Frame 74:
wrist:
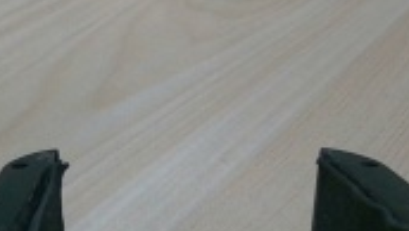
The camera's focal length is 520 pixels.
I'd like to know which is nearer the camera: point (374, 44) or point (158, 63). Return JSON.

{"estimate": "point (158, 63)"}

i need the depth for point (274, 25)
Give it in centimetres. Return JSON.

{"estimate_cm": 25.2}

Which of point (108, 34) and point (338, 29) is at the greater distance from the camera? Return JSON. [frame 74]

{"estimate": "point (338, 29)"}

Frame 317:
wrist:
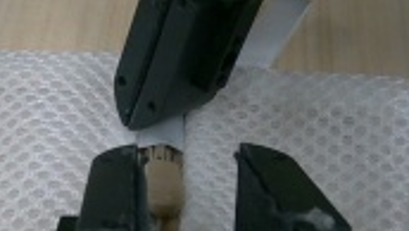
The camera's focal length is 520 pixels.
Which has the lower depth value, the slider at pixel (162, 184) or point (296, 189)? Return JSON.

{"estimate": "point (296, 189)"}

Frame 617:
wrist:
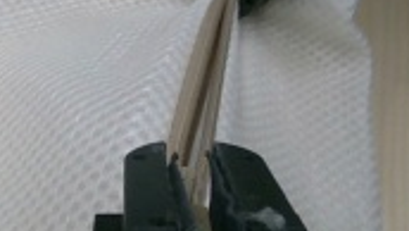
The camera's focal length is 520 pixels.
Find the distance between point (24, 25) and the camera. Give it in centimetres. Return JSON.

{"estimate_cm": 19.0}

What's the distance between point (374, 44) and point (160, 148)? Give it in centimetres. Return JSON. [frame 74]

{"estimate_cm": 13.0}

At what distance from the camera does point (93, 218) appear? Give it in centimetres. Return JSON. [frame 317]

{"estimate_cm": 7.1}

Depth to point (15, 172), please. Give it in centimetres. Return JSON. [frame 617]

{"estimate_cm": 15.3}

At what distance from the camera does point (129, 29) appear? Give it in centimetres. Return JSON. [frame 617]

{"estimate_cm": 19.3}

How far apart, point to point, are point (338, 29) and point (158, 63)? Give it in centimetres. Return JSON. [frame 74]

{"estimate_cm": 9.6}

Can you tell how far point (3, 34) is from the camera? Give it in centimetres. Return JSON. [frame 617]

{"estimate_cm": 18.6}

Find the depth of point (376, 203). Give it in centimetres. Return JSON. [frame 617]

{"estimate_cm": 17.5}

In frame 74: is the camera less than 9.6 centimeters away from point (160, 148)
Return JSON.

{"estimate": false}

